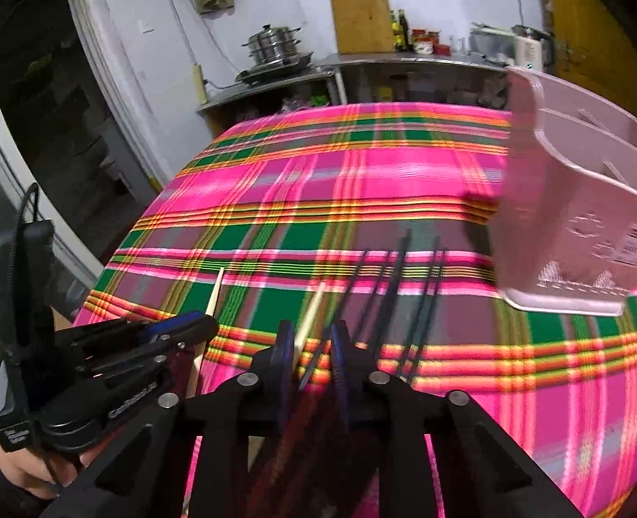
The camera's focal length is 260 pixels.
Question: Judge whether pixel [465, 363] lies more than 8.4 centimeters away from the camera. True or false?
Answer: True.

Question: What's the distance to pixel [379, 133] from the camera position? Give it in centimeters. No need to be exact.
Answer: Roughly 34 centimeters.

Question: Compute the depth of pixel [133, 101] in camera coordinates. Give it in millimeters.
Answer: Roughly 784 millimeters.

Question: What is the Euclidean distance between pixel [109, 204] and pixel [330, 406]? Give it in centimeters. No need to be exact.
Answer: Roughly 348 centimeters.

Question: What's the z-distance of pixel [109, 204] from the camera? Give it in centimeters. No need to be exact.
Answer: Roughly 237 centimeters.

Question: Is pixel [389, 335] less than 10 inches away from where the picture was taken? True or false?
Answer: True.

